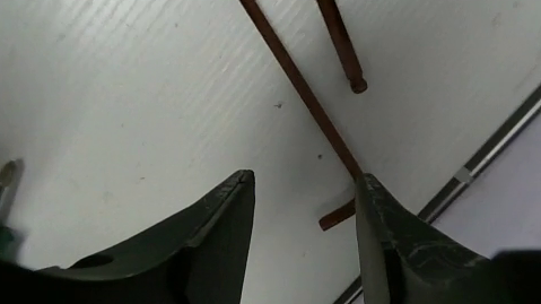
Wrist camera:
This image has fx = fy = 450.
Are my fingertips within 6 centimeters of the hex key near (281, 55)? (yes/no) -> no
